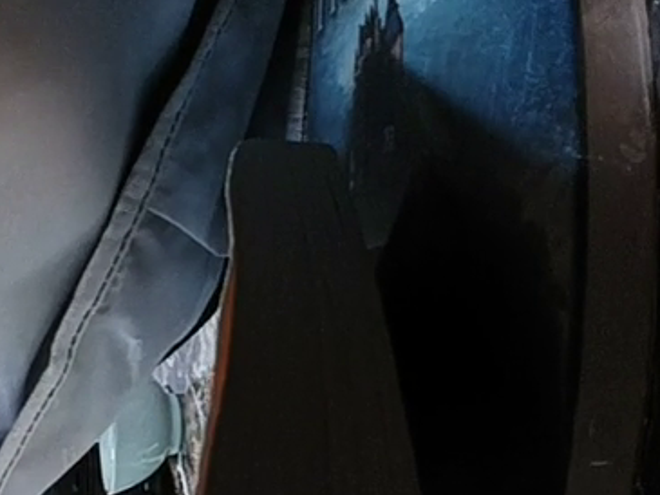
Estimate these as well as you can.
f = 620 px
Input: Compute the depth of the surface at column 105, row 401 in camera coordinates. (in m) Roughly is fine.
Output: It's about 0.22 meters away.
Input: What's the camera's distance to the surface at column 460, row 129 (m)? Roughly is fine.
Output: Roughly 0.10 meters from the viewpoint.
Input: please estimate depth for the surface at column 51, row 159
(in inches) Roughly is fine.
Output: It's 6 inches away.
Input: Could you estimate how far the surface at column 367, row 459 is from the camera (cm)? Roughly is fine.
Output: I'd say 6 centimeters.
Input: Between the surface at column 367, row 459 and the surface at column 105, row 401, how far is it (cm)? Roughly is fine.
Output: Roughly 18 centimeters.
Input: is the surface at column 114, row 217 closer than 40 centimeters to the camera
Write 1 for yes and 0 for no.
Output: 1
